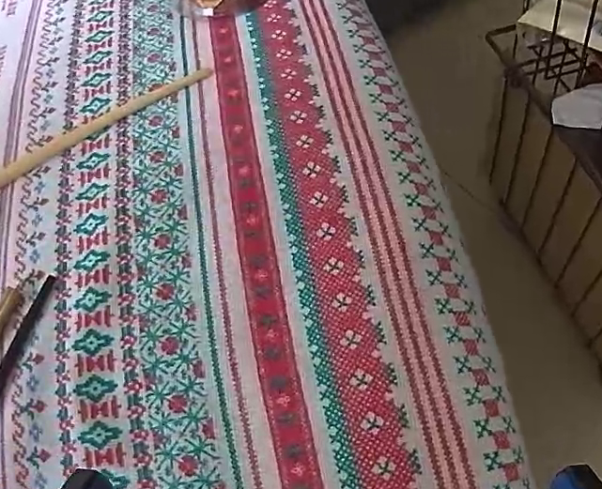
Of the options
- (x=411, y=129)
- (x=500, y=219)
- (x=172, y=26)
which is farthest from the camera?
(x=500, y=219)

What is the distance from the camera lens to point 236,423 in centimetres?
18.7

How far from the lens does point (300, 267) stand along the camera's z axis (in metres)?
0.211

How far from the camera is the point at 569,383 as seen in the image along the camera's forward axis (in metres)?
0.470

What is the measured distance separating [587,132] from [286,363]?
26.4cm

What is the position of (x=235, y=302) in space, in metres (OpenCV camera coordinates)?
(-0.024, 0.021, 0.209)

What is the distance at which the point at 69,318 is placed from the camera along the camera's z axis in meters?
0.216

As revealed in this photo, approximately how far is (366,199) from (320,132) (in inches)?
1.55

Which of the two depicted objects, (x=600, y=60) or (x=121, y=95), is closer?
(x=121, y=95)

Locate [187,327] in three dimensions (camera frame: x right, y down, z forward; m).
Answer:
(-0.042, 0.030, 0.207)

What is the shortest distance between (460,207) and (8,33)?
16.92 inches

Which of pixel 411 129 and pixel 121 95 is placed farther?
pixel 121 95

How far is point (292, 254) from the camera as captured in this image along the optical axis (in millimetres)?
214

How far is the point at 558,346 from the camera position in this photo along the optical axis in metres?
0.485

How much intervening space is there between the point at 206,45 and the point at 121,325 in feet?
0.492

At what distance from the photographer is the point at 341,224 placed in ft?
0.709

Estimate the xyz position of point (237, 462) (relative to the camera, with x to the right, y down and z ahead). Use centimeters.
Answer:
(-2.2, 7.1, 18.1)

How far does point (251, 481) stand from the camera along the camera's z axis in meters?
0.176

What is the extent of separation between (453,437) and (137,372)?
11.3 cm

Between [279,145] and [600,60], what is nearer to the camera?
[279,145]

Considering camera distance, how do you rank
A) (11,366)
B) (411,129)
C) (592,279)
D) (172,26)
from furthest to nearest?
(592,279), (172,26), (411,129), (11,366)

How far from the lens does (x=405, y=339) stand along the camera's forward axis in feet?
0.621

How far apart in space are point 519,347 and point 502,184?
15.0 cm
